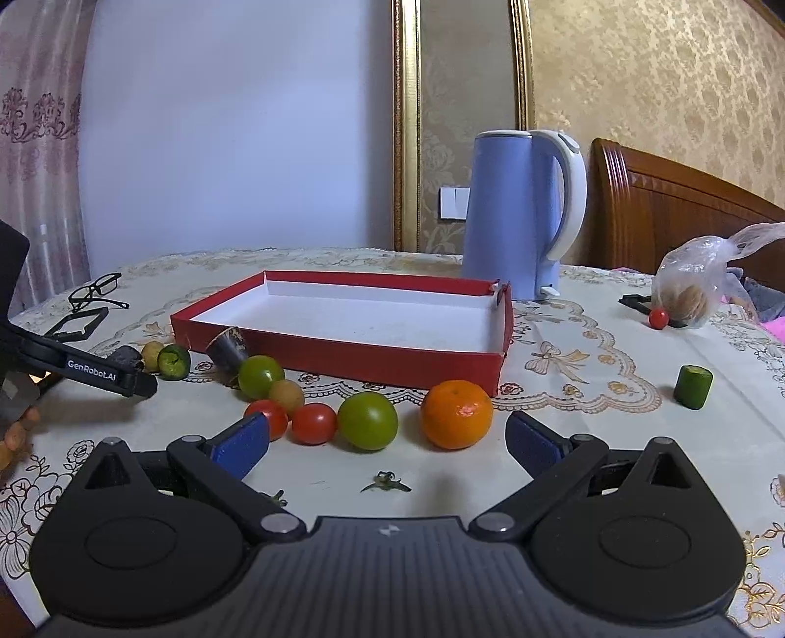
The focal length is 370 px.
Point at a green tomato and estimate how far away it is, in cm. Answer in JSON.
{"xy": [368, 420], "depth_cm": 19.8}
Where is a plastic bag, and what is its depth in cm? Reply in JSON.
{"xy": [696, 284], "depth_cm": 34.0}
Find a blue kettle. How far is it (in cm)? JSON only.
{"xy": [515, 216], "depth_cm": 44.3}
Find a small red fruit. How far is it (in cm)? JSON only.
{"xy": [658, 318], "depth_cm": 37.0}
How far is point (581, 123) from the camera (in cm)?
92.6
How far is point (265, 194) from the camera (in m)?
1.057
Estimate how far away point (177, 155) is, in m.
0.990
